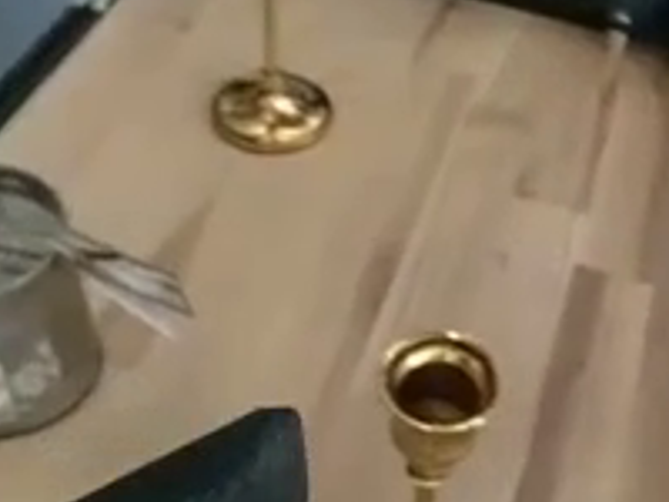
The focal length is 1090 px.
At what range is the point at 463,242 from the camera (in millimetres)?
585

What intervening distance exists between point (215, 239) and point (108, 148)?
89 millimetres

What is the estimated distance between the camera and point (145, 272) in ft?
1.572

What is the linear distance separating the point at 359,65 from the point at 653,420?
0.301 m

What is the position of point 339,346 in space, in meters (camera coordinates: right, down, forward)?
(0.005, 0.046, 0.538)

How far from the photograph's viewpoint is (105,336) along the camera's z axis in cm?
54.5

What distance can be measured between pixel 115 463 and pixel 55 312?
7.2 centimetres

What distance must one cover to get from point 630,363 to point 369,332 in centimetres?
13.1

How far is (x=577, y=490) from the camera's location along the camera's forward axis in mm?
480

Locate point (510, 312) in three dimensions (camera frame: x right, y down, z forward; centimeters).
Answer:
(9.1, 3.2, 55.2)

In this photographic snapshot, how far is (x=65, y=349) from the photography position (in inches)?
19.32

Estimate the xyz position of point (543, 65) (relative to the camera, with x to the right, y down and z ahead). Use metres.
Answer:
(0.136, -0.121, 0.693)

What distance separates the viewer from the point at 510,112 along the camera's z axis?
2.170 feet

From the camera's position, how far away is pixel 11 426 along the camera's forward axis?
500 millimetres

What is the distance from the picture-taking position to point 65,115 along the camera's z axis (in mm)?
650

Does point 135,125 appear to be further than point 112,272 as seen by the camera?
Yes

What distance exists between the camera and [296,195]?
60.9cm

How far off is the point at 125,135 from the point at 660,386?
32.4 cm

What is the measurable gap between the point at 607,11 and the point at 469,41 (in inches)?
3.73
